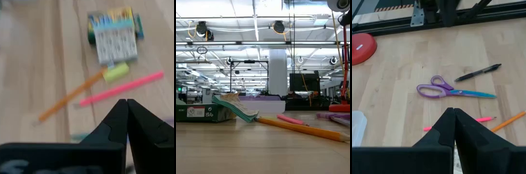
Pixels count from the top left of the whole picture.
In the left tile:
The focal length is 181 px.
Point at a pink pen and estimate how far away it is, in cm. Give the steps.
Pixel: (121, 90)
Edges: (79, 104), (163, 73)
Apparent size = sqrt((163 - 79)**2 + (104 - 73)**2) = 90 px
True size ~ 16.1 cm
Depth = focal length * true size / apparent size = 181 * 16.1 / 90 = 32.4 cm
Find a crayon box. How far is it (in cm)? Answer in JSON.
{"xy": [113, 32], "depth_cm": 34.5}
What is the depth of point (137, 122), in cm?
7.8
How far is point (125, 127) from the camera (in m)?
0.069
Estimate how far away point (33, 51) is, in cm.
40.8
